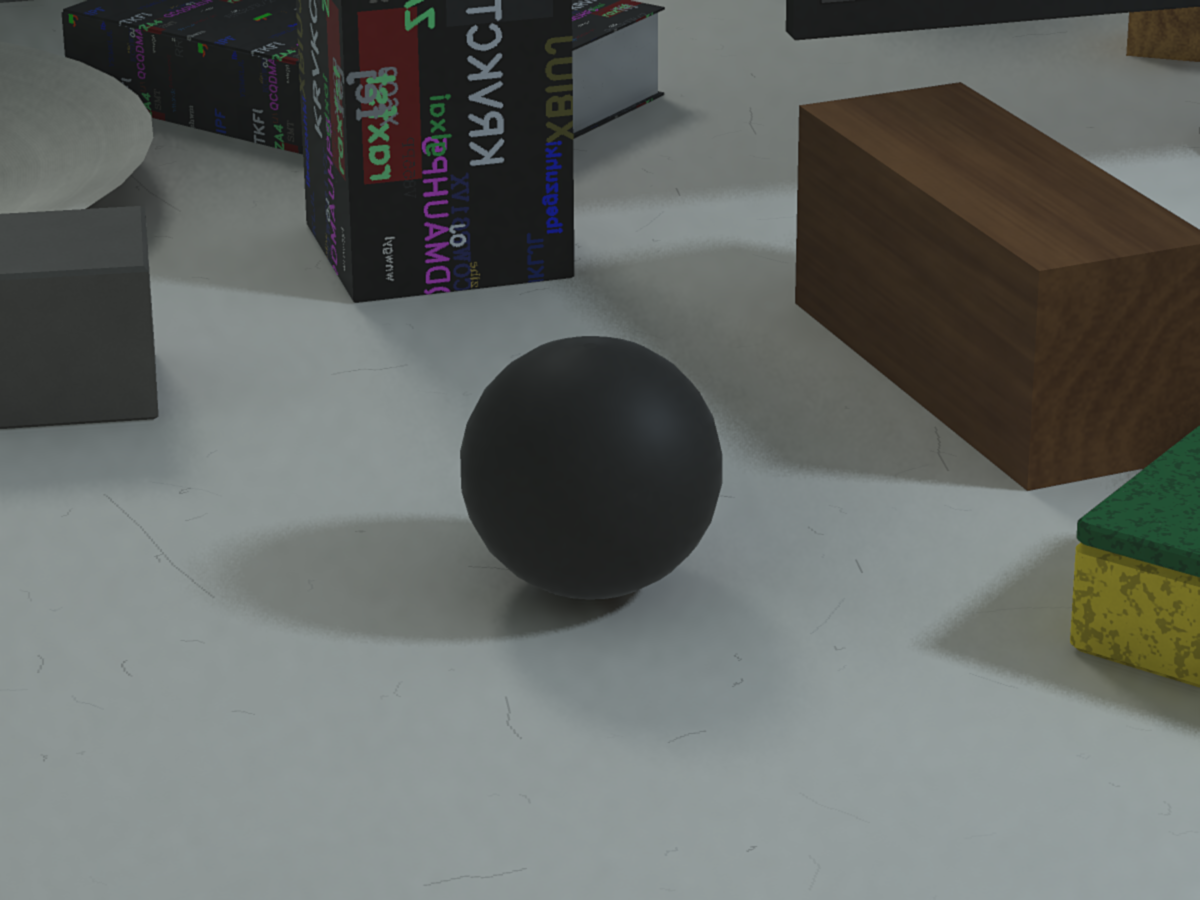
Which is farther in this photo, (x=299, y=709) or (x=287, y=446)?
(x=287, y=446)

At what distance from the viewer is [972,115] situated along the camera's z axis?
0.978 m

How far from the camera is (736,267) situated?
104.3cm

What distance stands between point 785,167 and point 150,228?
21.9 centimetres

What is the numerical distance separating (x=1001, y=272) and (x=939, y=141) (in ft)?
0.278

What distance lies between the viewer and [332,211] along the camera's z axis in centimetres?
103.1

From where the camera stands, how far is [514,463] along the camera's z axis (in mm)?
802

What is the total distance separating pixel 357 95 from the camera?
0.989 metres

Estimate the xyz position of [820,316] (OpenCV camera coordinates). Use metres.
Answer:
(0.067, -0.041, 0.999)

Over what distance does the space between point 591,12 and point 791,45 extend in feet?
0.344

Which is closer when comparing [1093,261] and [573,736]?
[573,736]

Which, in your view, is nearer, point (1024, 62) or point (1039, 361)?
point (1039, 361)

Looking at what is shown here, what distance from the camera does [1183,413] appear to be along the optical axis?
0.902 m

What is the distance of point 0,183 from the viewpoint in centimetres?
110.2

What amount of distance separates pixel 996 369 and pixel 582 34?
308mm

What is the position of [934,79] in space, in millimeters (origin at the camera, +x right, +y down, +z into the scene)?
(124, -137, 1211)

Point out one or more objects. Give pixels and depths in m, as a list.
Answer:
- ball [591,467]: 0.796 m

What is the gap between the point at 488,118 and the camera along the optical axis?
1.004 metres
